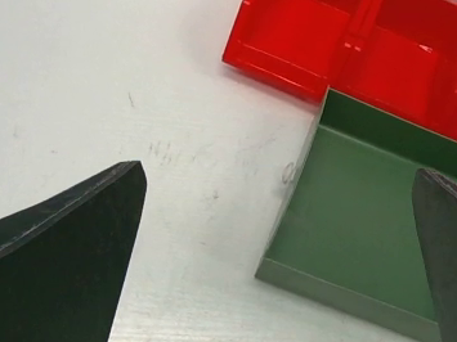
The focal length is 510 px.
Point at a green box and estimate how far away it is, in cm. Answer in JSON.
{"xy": [343, 248], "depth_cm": 47.1}
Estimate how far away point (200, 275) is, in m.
0.43
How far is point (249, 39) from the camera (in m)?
0.56
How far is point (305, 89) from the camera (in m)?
0.53
